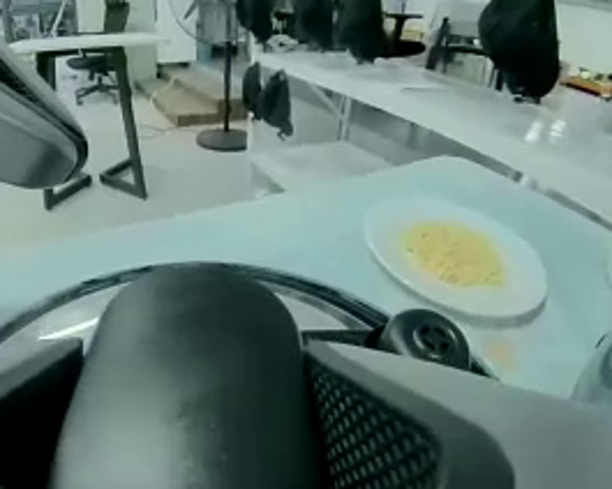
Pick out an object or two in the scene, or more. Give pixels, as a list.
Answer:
- black knob (428, 337)

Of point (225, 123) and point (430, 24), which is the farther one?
point (225, 123)

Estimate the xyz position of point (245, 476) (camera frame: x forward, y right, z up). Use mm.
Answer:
(79, -11, -56)

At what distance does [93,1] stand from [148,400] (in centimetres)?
424.6

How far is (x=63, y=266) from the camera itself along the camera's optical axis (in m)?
0.210

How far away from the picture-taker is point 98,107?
2.612 m

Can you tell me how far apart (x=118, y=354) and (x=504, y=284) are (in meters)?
0.270

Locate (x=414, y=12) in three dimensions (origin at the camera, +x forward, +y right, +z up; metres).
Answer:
(1.932, 0.759, 1.369)

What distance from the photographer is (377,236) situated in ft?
0.994

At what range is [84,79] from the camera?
9.392 feet

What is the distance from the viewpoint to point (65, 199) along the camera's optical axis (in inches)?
54.39

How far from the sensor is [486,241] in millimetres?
320

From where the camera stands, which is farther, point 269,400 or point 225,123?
point 225,123

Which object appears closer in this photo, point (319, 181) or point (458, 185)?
point (458, 185)

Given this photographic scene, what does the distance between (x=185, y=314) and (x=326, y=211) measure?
241 millimetres

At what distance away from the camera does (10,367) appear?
0.225ft

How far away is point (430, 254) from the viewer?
29.3cm

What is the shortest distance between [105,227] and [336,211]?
126.8 centimetres
